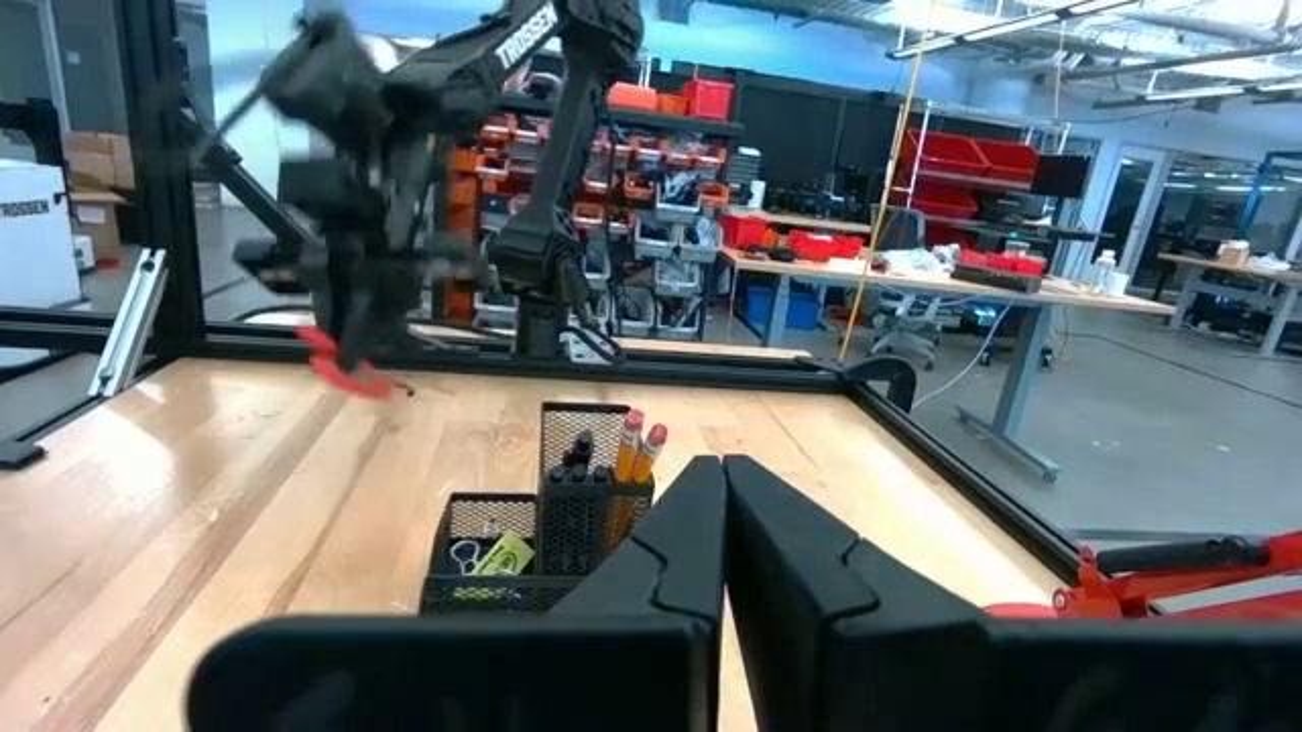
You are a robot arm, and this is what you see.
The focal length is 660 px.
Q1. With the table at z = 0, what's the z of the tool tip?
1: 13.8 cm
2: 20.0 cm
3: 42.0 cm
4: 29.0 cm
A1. 2

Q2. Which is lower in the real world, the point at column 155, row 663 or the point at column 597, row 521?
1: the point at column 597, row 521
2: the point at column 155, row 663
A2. 2

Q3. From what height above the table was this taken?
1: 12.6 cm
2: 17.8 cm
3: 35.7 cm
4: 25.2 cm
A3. 4

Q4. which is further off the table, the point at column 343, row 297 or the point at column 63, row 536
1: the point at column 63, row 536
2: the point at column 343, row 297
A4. 2

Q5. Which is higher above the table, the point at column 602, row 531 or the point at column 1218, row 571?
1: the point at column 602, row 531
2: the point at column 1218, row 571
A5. 2

